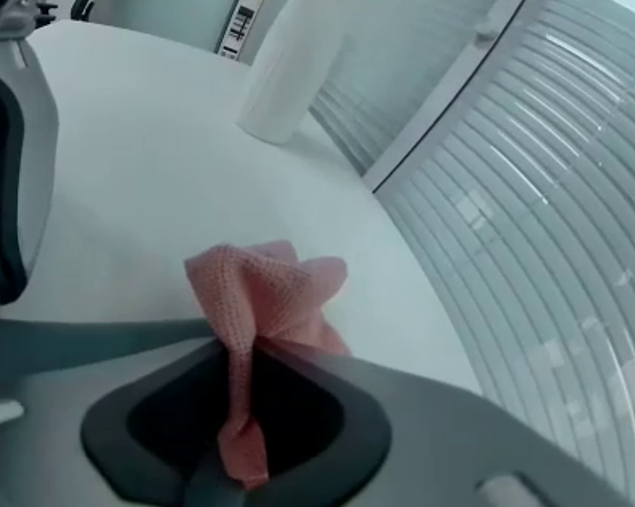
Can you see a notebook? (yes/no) no
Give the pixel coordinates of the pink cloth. (265, 288)
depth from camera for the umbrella I can't tell, because I don't see any umbrella.
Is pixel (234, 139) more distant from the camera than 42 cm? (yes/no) no
